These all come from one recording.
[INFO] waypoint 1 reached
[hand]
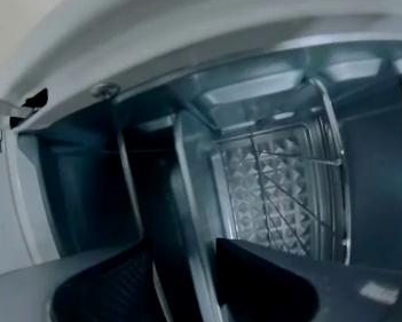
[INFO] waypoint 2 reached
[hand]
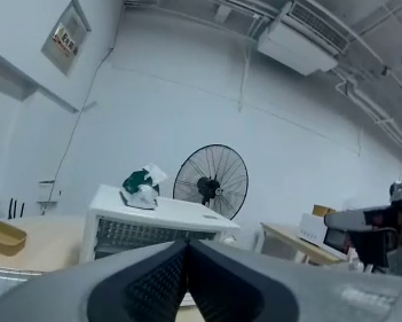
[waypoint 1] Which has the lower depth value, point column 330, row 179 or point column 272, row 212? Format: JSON {"estimate": "point column 330, row 179"}
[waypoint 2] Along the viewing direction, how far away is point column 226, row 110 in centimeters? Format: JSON {"estimate_cm": 206.7}
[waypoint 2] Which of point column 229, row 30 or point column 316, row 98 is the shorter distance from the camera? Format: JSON {"estimate": "point column 229, row 30"}
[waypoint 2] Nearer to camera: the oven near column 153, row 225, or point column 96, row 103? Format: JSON {"estimate": "oven near column 153, row 225"}
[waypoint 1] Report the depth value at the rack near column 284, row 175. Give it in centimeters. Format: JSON {"estimate_cm": 26.2}
